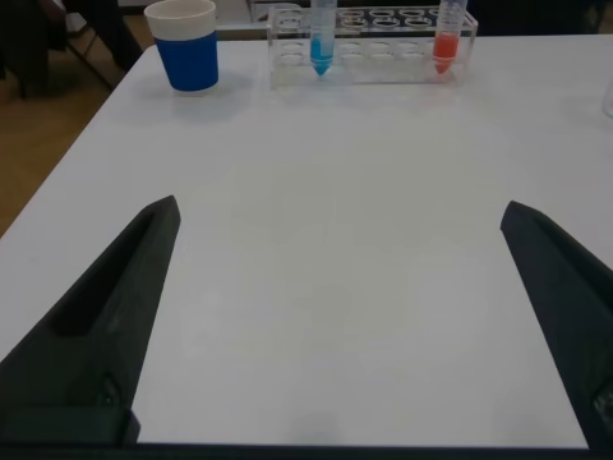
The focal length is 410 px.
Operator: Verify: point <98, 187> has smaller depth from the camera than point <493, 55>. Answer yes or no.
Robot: yes
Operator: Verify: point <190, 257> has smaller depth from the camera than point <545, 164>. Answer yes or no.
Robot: yes
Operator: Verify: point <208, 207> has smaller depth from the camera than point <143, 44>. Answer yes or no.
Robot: yes
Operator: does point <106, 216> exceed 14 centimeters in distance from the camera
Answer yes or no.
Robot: yes
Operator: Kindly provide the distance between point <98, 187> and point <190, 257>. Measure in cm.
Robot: 13.2
